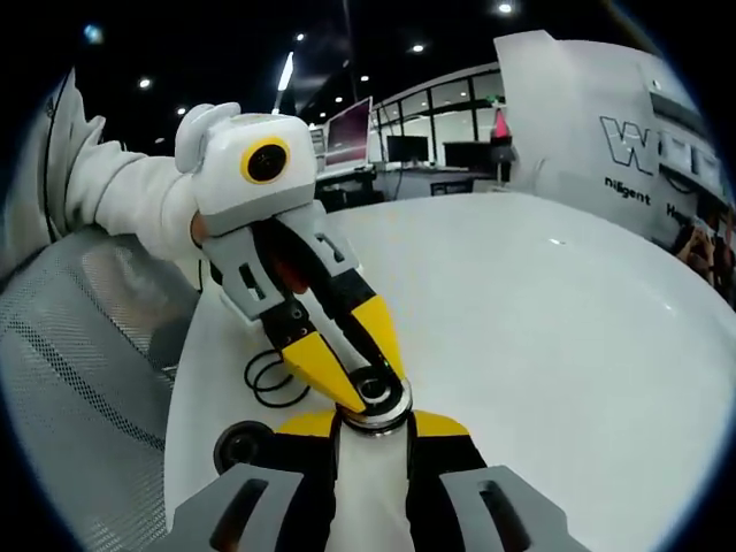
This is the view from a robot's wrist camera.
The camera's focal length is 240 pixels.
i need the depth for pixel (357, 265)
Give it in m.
0.145 metres.
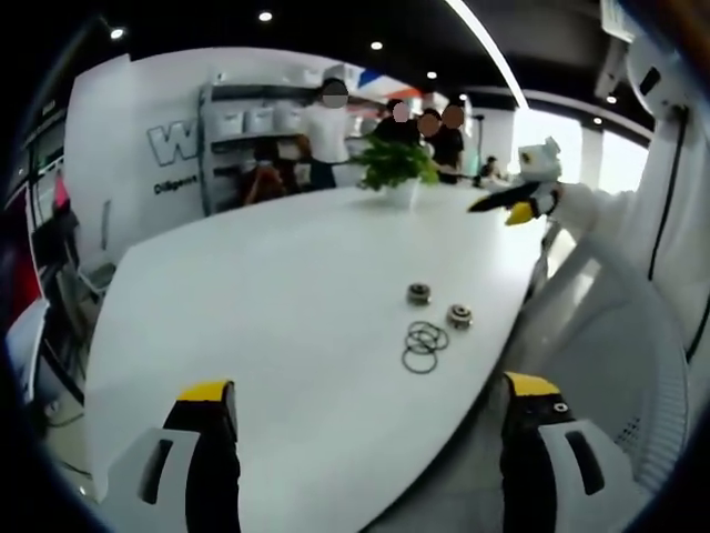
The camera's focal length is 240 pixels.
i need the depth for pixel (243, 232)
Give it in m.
0.700 metres.
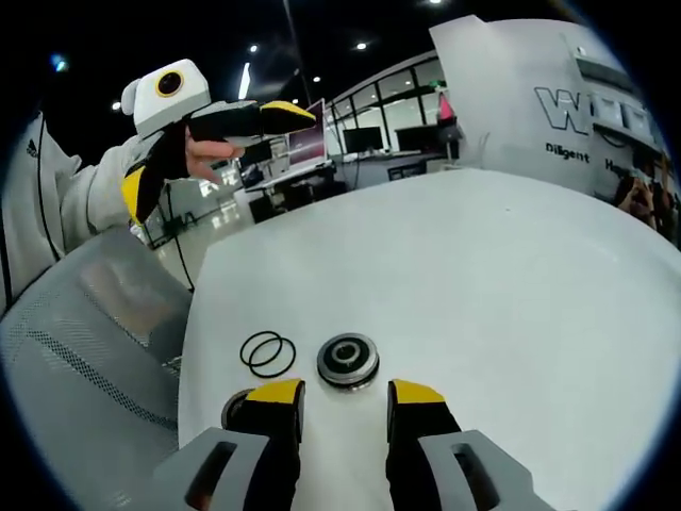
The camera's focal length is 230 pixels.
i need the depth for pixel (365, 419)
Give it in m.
0.117 metres.
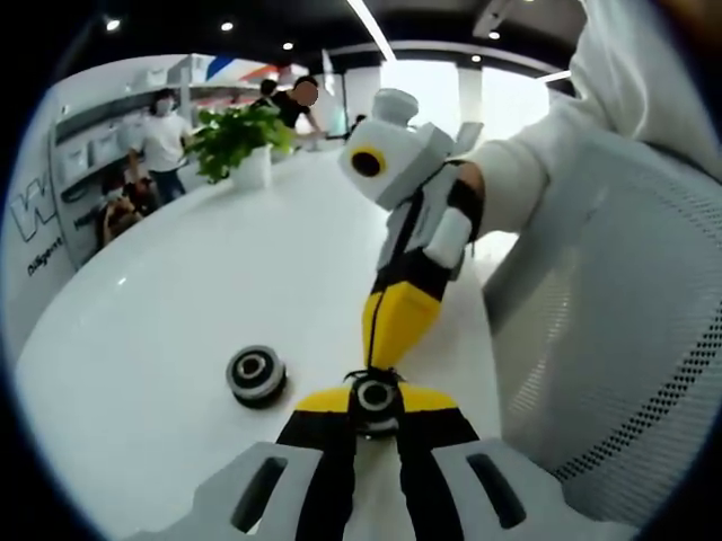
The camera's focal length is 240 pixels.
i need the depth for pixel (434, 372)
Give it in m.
0.149 metres.
